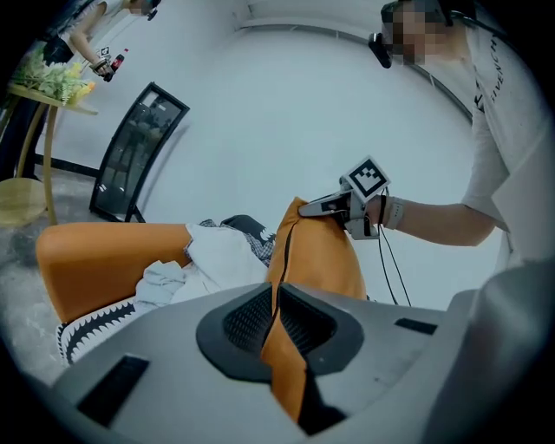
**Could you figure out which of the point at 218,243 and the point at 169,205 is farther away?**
the point at 169,205

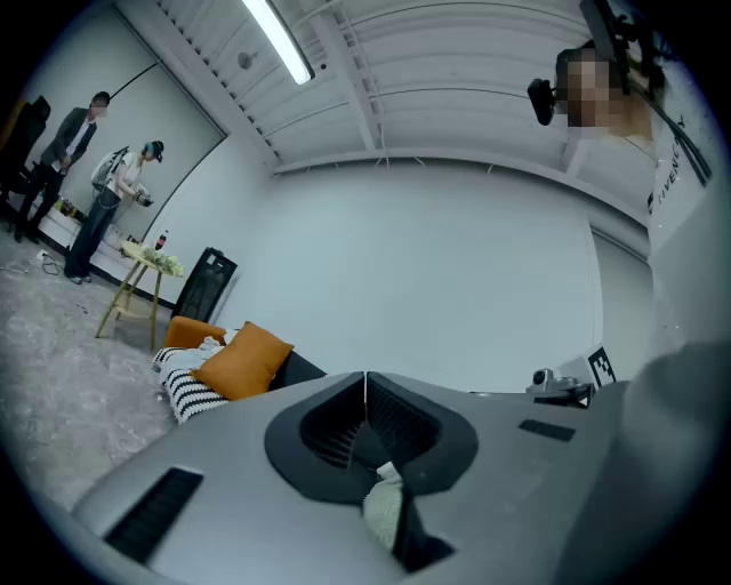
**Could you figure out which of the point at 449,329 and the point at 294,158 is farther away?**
the point at 294,158

